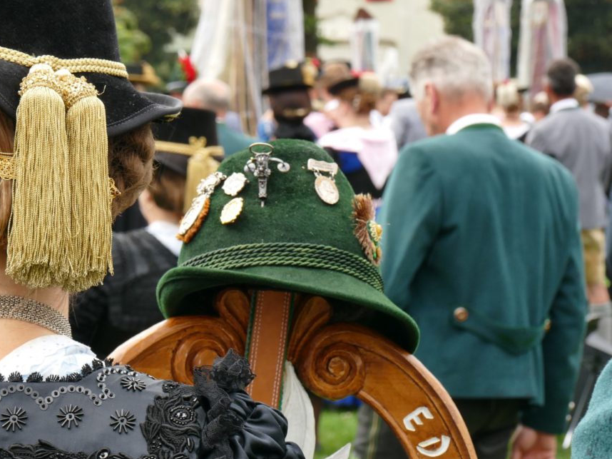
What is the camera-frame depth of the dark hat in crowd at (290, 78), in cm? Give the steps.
Edge pixels: (267, 79), (318, 72)
True size across the line of sight ≈ 30.7 cm
Apparent size = √((318 - 267)² + (79 - 72)²) = 51 px
Focal length ≈ 1100 px
Depth = focal length · true size / apparent size = 1100 · 30.7 / 51 = 662.2 cm
